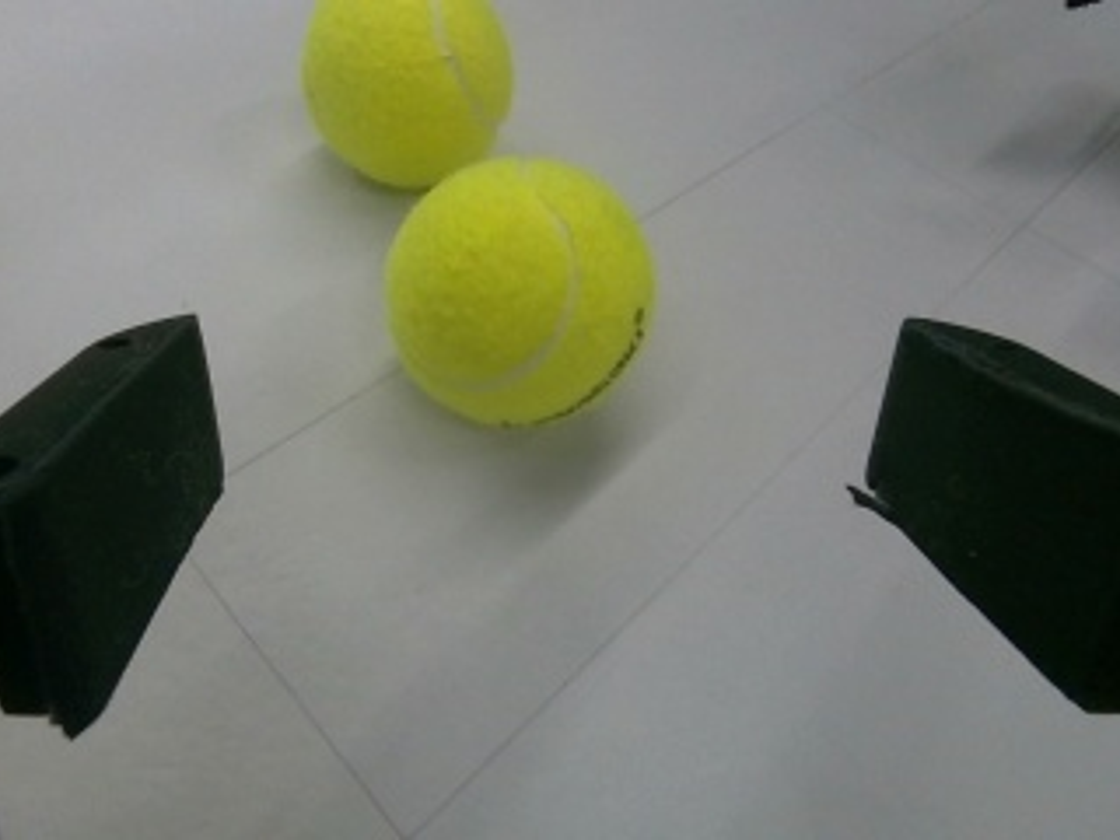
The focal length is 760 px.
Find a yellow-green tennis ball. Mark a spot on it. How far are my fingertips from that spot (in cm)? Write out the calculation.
Where the fingertips would meet: pixel (530, 386), depth ≈ 10.8 cm
Yellow-green tennis ball: pixel (407, 61), depth ≈ 21.1 cm
Ahead = object depth - fingertip depth = 21.1 - 10.8 = 10.3 cm
Right of the fingertips ≈ -3.0 cm
Down from the fingertips ≈ -9.6 cm
Distance = √(ahead² + right² + down²) = √(10.3² + (-3.0)² + (-9.6)²) = 14.4 cm
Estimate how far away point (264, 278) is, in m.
0.225
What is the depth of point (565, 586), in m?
0.181
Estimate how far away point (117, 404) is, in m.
0.076
